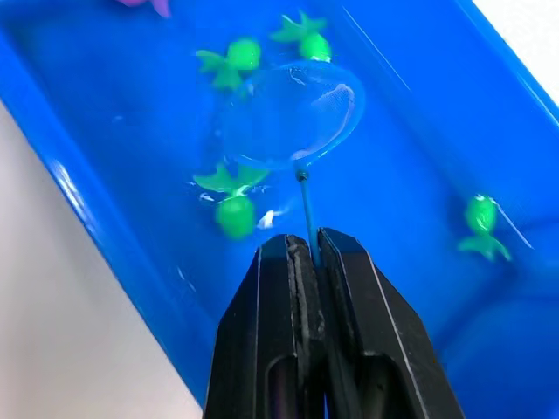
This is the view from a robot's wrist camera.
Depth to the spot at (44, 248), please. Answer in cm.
Its depth is about 15.0 cm.
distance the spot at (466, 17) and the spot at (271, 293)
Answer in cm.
About 17.9 cm.
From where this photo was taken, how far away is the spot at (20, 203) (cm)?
It's 15.0 cm away.
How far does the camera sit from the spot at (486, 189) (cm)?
About 19.5 cm from the camera.
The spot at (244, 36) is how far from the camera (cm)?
I'd estimate 18.8 cm.
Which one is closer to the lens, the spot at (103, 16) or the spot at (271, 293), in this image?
The spot at (271, 293) is closest.
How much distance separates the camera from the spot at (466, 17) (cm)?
Roughly 16.8 cm from the viewpoint.
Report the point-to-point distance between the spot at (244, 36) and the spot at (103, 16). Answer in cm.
Approximately 7.1 cm.
